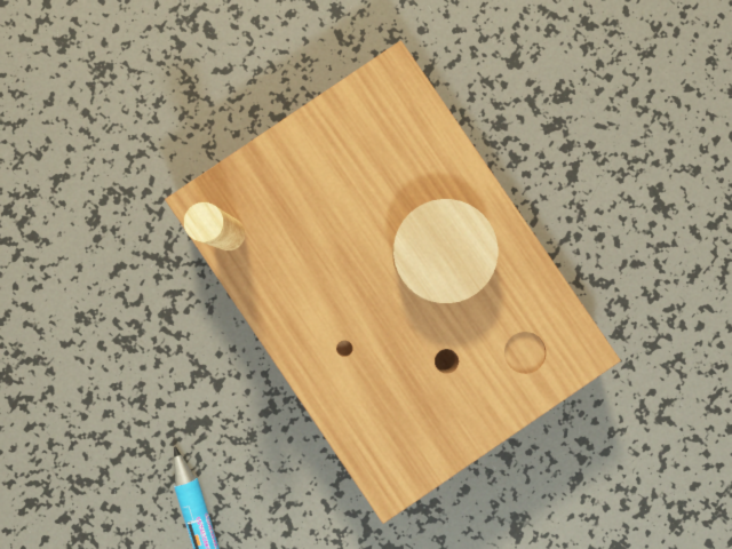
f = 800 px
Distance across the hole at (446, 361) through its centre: 13 mm
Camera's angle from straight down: 2°
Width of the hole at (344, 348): 9 mm
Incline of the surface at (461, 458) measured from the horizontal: 0°
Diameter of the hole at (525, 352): 23 mm
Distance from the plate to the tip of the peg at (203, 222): 67 mm
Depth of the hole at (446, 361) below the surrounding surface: 21 mm
